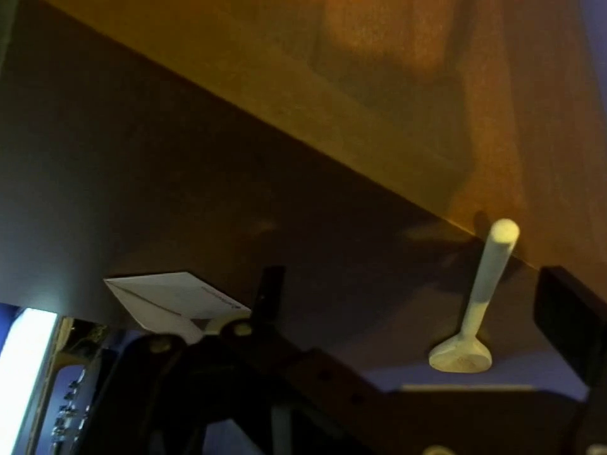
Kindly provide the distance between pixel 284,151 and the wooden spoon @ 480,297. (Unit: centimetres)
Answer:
About 15.9 centimeters
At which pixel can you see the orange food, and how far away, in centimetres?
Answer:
I don't see any orange food in this image.
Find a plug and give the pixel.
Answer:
No plug in view, so I can't say.
